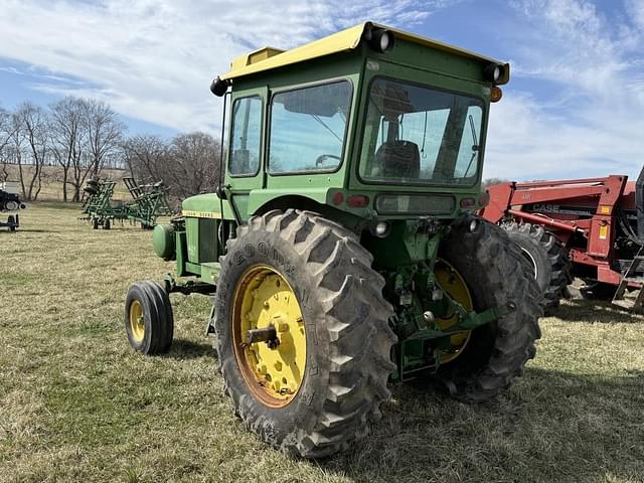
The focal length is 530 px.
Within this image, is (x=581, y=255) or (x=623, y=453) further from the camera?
(x=581, y=255)

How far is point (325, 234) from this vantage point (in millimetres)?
2943

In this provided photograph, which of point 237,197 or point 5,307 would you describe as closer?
point 237,197

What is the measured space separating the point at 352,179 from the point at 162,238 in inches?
131

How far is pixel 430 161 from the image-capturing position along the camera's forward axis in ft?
12.2

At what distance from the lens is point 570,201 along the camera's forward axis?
27.3 ft

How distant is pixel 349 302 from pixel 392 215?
865 millimetres

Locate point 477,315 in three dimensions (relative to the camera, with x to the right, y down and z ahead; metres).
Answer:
(1.07, 0.51, 3.65)

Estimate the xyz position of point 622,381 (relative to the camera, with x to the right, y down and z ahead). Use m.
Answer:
(2.69, 1.26, 4.75)

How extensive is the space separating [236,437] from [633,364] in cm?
407

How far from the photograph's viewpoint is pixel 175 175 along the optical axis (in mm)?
29203

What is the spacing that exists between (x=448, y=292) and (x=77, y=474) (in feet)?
9.21

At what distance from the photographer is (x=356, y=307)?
2793mm

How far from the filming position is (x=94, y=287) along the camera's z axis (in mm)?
8328

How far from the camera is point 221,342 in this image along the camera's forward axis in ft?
12.2

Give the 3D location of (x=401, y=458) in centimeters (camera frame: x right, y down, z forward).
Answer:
(49, 132, 323)

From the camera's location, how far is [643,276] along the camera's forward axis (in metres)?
7.22

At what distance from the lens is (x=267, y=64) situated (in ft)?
12.2

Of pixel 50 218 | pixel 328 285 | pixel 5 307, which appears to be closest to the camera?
pixel 328 285

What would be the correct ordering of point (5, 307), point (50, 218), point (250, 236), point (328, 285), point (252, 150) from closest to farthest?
point (328, 285) < point (250, 236) < point (252, 150) < point (5, 307) < point (50, 218)

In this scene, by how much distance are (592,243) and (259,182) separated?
5.77 m

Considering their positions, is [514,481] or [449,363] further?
[449,363]

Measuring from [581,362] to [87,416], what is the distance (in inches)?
177
